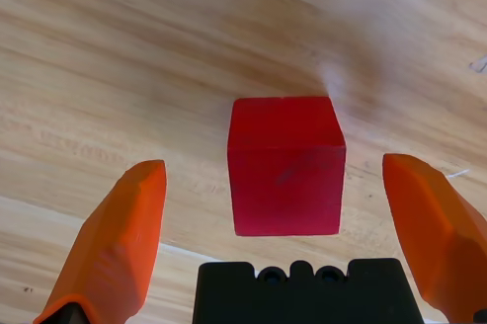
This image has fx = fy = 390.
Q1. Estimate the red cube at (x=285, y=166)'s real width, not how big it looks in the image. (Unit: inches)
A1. 1.5

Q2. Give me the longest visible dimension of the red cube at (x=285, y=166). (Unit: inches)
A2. 2.2

